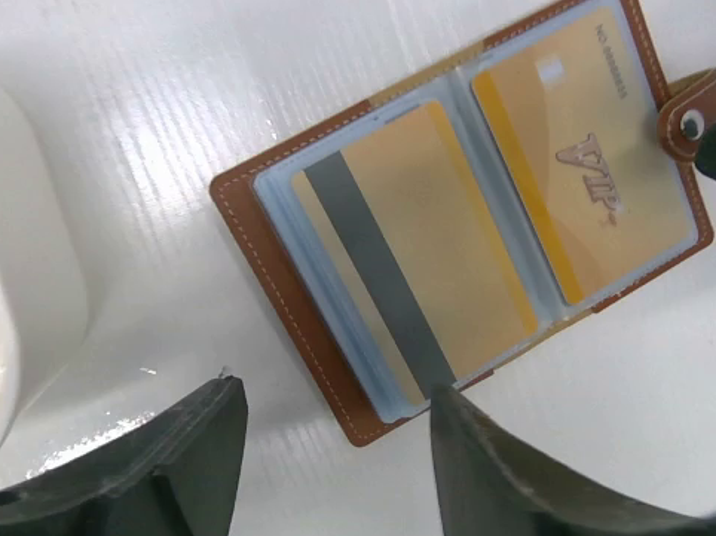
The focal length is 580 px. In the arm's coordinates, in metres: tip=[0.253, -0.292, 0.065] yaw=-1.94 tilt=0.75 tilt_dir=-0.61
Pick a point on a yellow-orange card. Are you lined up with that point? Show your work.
Yellow-orange card: at (566, 104)
Going straight down, the gripper lands at: (307, 349)
Offset right in the picture: about 0.086 m
Offset up in the picture: about 0.080 m
Picture right, in the arm's axes = (cos(yaw), sin(yaw)) = (cos(-1.94), sin(-1.94)) = (-0.361, -0.933)
Picture up, in the arm's axes = (-sin(yaw), cos(yaw)) = (0.933, -0.361)
Move = offset right * picture right + offset up * picture up = 0.086 * (-0.361, -0.933) + 0.080 * (0.933, -0.361) = (0.044, -0.109) m
Target = tip + move = (0.253, -0.292) + (0.044, -0.109) = (0.297, -0.401) m
Length of the move = sqrt(0.044^2 + (-0.109)^2) = 0.118 m
Lined up (within 0.02 m)? 0.118 >= 0.02, so no
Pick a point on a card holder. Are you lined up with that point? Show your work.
Card holder: at (485, 202)
Going straight down, the gripper lands at: (307, 349)
Offset right in the picture: about 0.058 m
Offset up in the picture: about 0.048 m
Picture right, in the arm's axes = (cos(yaw), sin(yaw)) = (cos(-1.94), sin(-1.94)) = (-0.361, -0.933)
Picture up, in the arm's axes = (-sin(yaw), cos(yaw)) = (0.933, -0.361)
Move = offset right * picture right + offset up * picture up = 0.058 * (-0.361, -0.933) + 0.048 * (0.933, -0.361) = (0.024, -0.071) m
Target = tip + move = (0.253, -0.292) + (0.024, -0.071) = (0.277, -0.363) m
Length of the move = sqrt(0.024^2 + (-0.071)^2) = 0.075 m
Lined up (within 0.02 m)? 0.075 >= 0.02, so no
